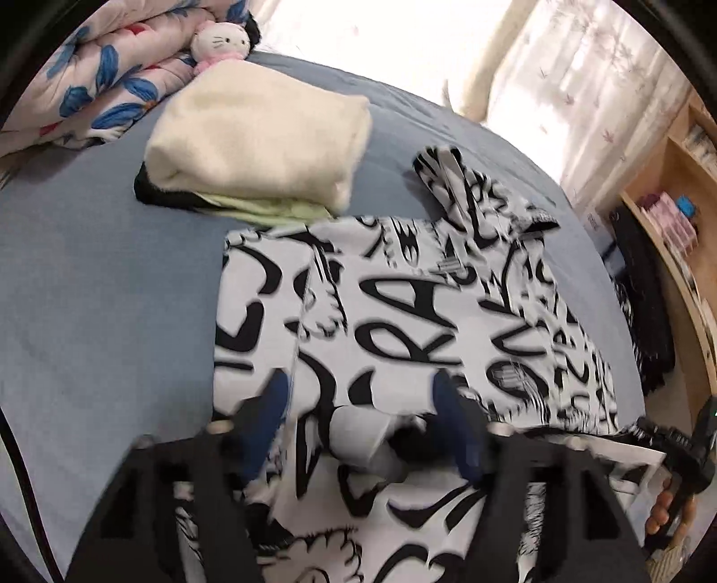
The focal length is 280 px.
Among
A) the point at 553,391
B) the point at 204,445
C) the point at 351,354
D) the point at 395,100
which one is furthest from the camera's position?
the point at 395,100

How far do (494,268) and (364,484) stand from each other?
329mm

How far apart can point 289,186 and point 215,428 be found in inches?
10.17

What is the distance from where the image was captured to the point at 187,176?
241mm

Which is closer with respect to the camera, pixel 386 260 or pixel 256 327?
pixel 256 327

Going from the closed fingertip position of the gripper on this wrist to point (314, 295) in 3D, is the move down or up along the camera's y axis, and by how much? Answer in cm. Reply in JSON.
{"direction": "up", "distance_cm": 4.2}

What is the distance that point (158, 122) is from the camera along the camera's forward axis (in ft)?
0.70

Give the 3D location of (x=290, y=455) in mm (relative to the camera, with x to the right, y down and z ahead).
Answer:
(-46, 105, 167)

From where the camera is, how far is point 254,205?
0.28 meters

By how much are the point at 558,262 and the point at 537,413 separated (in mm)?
416

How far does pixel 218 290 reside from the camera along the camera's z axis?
227 mm

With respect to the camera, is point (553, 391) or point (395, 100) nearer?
point (553, 391)

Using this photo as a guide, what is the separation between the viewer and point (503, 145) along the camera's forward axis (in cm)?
81.8

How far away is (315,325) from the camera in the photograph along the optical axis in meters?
0.23

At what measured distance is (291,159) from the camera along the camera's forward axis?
0.854 ft

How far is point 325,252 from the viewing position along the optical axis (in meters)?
0.27

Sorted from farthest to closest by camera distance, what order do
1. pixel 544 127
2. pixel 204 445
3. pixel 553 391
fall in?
1. pixel 544 127
2. pixel 553 391
3. pixel 204 445

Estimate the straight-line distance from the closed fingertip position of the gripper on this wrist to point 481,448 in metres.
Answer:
0.08

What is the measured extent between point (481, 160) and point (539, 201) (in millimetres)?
225

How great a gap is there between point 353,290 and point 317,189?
119mm

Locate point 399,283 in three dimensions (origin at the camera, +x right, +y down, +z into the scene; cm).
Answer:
(4.4, -2.1, 28.1)

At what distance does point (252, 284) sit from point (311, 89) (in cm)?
35.0

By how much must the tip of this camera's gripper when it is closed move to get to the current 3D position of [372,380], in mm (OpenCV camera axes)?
(13, 29, 92)

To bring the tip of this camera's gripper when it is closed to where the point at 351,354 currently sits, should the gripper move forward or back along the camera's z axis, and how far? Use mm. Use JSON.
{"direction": "forward", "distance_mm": 98}

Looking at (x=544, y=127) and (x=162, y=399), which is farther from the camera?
(x=544, y=127)

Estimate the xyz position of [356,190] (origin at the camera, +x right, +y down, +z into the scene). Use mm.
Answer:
(0, -161, 369)

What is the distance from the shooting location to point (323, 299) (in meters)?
0.24
